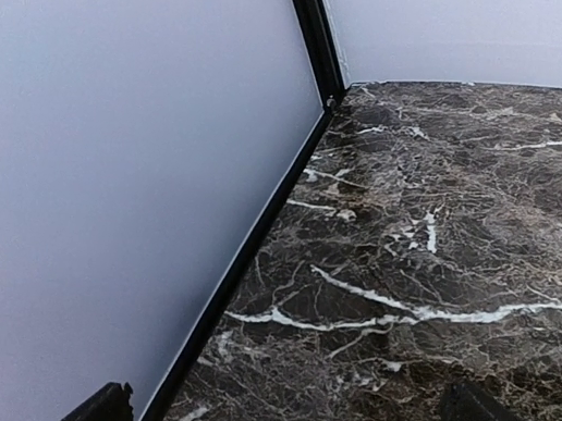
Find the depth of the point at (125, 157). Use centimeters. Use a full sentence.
The point at (125, 157) has a depth from the camera of 23.7 centimeters.
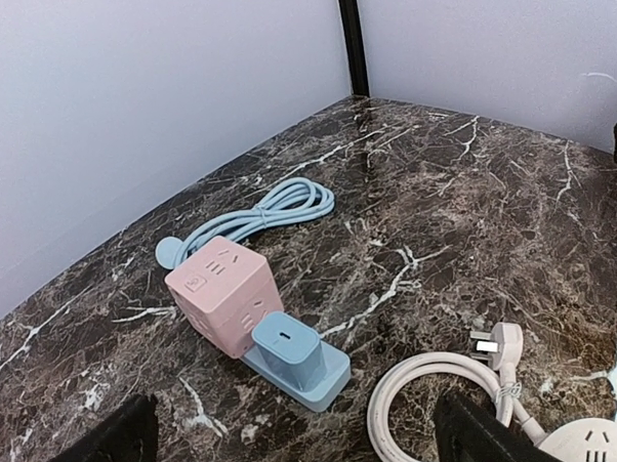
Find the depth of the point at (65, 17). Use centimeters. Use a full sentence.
The point at (65, 17) has a depth from the camera of 33.2 centimeters.
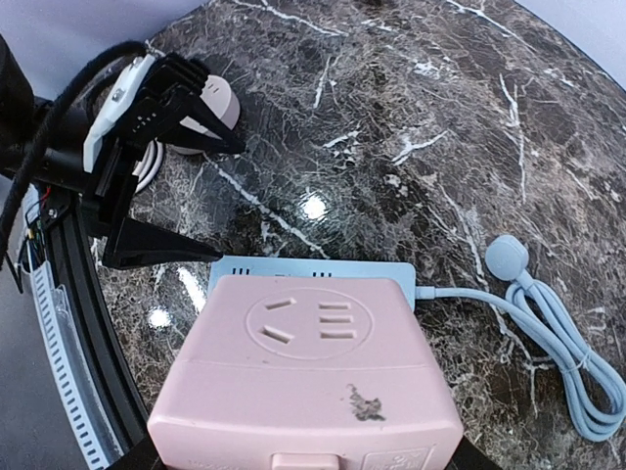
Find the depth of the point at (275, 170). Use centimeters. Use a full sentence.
The point at (275, 170) has a depth from the camera of 33.9 centimeters.
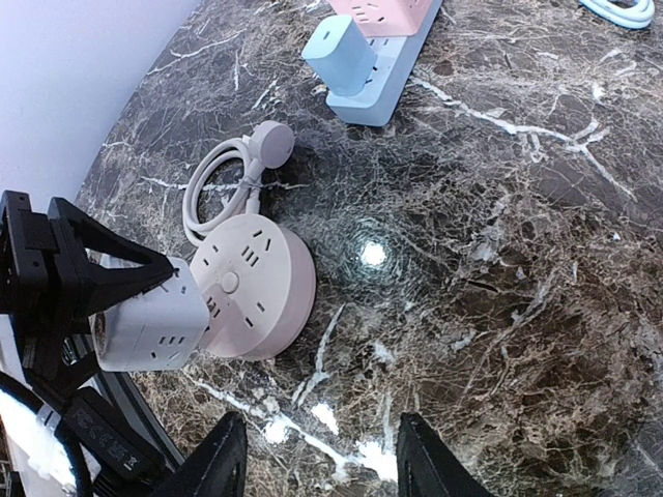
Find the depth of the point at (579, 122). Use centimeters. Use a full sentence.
The point at (579, 122) has a depth from the camera of 17.0 centimeters.
